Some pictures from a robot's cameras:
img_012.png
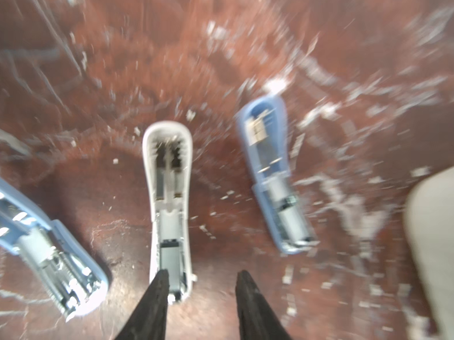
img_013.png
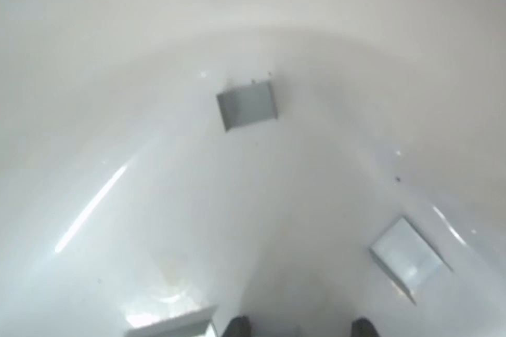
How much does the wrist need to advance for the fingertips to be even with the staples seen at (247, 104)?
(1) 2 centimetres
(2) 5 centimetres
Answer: 1
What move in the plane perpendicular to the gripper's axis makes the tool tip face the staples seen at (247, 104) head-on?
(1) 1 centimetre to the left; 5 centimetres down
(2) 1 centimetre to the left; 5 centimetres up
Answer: 2
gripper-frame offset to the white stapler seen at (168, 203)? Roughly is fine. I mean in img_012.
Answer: 2 centimetres to the left; 1 centimetre up; 4 centimetres forward
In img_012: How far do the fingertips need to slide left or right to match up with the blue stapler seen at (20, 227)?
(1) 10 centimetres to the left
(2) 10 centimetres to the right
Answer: 1
